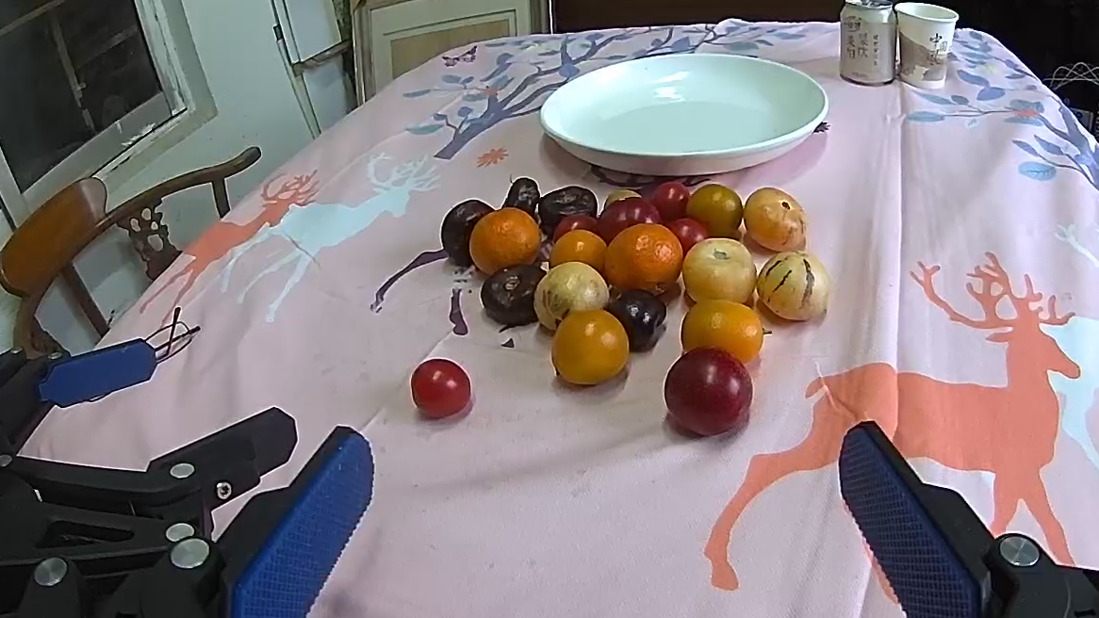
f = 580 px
### Viewed upside down, would the paper cup at [927, 25] look higher in the photo than the orange at [503, 238]?
no

### If you stood behind the camera looking the way it points, which hand would be on the side of the drink can at [870, 47]: right or left?
right

### To help someone find the orange at [503, 238], should I tell them to look right of the drink can at [870, 47] in the image?
no

### Suppose you skip the drink can at [870, 47] except when it is nearer the camera than the orange at [503, 238]. Do you skip the drink can at [870, 47]?
yes

### Once the picture is given a quarter turn to the left, is the orange at [503, 238] positioned higher or lower than the paper cup at [927, 25]?
lower

